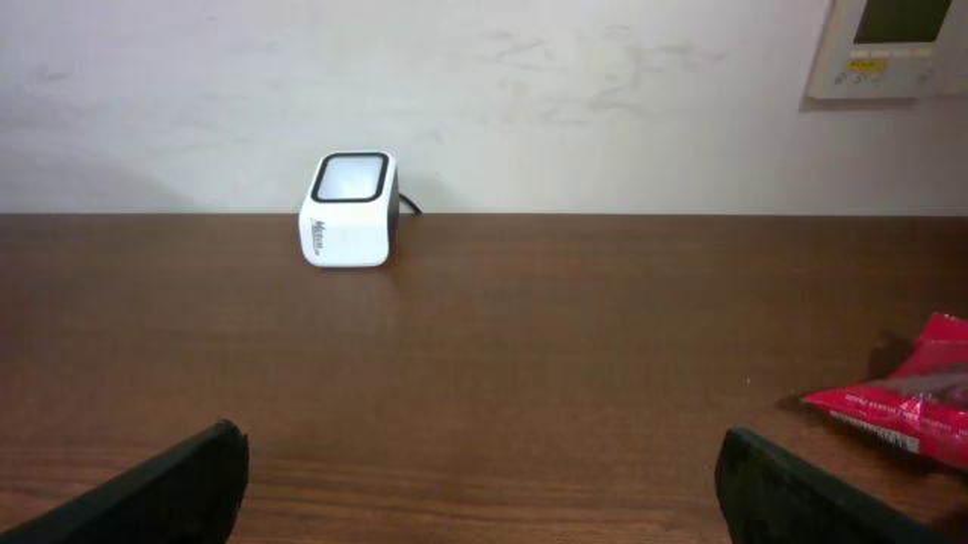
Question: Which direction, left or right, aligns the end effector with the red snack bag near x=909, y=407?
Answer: right

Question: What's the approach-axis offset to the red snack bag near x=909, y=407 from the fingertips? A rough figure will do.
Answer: 0.15 m

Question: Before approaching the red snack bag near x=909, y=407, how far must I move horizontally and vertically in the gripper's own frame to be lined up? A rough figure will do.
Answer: 0.24 m right, then 0.11 m down

